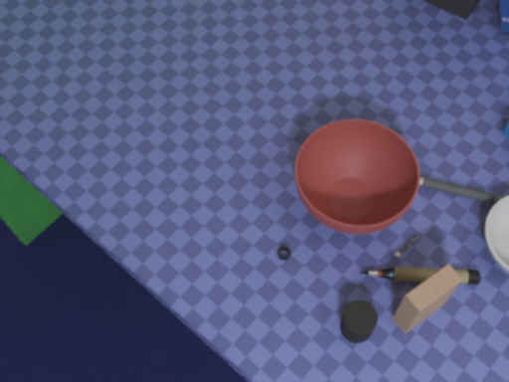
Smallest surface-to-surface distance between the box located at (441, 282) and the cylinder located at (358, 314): 20 mm
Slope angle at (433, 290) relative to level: 1 deg
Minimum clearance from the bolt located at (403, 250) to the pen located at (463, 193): 58 mm
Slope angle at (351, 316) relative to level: 0 deg
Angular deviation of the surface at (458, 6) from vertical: 0 deg
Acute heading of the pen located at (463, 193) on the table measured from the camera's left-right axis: 17 deg
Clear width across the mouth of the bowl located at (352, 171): 119 mm
